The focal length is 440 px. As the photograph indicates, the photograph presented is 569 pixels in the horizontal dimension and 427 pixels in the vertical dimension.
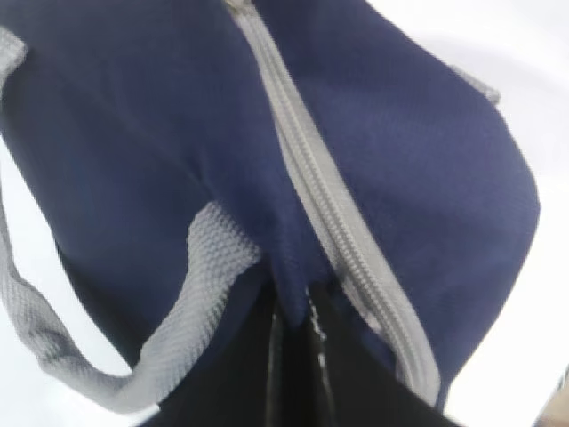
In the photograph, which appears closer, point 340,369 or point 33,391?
point 340,369

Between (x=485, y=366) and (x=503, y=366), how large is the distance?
1.2cm

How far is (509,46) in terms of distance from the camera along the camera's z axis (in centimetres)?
44.8

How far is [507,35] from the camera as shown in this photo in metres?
0.456

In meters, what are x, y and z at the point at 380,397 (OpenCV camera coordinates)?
(0.015, 0.030, 0.068)

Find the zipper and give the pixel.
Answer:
(338, 231)

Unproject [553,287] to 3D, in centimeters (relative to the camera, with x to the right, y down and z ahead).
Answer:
(20.0, 6.6, 32.8)

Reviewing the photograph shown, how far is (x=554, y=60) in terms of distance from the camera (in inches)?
17.32

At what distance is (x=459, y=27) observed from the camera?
45.9 centimetres

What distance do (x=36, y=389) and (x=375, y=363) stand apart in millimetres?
301

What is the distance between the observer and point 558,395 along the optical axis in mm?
296

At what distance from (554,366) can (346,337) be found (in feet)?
0.948

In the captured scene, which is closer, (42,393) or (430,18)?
(42,393)

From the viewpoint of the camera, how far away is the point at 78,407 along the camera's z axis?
0.956ft

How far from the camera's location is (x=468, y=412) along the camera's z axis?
291 mm

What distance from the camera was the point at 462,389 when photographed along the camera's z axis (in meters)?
0.297

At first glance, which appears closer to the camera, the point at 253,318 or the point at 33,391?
the point at 253,318

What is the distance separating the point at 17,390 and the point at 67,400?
0.035m
